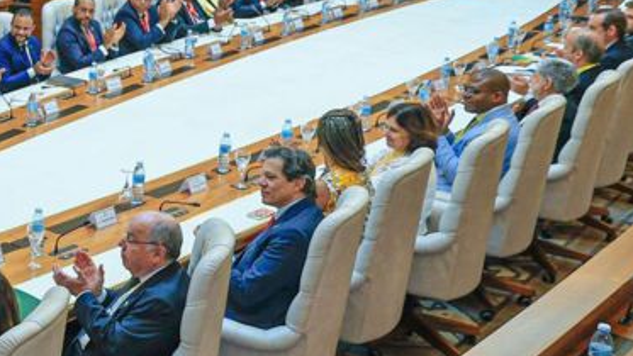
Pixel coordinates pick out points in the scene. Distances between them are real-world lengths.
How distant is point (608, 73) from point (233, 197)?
2.10 metres

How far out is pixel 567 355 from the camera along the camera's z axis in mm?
3804

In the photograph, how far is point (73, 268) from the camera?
4.11m

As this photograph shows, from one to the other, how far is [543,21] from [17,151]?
4824 millimetres

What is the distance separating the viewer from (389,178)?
4.52m

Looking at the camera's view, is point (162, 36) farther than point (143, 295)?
Yes

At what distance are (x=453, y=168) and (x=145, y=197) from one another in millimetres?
1336

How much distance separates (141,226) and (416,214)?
1.25 meters

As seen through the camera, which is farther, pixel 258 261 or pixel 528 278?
pixel 528 278

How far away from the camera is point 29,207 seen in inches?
188

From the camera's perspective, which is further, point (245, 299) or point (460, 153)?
point (460, 153)

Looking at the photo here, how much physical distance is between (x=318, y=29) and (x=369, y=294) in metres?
4.00

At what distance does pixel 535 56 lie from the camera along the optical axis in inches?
307

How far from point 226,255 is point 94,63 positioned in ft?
12.1

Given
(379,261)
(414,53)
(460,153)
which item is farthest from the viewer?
(414,53)

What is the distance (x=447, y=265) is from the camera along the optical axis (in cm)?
511

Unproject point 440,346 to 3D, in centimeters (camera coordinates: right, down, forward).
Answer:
(51, 69, 532)

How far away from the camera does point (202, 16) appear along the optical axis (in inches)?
341

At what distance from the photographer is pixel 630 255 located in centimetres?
444

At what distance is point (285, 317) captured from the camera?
4.27 metres

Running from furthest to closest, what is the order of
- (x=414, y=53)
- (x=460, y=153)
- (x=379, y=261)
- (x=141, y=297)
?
(x=414, y=53), (x=460, y=153), (x=379, y=261), (x=141, y=297)

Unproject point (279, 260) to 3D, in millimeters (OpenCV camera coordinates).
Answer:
(-124, 273, 4263)

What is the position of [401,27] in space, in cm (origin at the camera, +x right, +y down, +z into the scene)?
(57, -101, 867)
